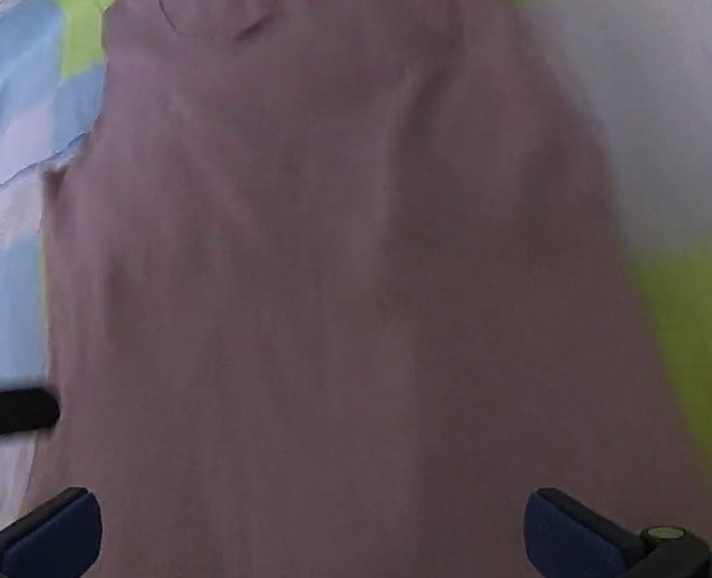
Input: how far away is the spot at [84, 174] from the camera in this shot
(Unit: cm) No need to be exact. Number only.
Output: 42
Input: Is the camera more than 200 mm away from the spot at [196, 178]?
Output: Yep
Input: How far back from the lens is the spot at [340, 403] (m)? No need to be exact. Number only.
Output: 0.26
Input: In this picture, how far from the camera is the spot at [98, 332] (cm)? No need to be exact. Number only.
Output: 36
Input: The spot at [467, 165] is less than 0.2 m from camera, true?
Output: Nope
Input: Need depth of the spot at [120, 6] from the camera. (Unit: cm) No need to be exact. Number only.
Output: 47
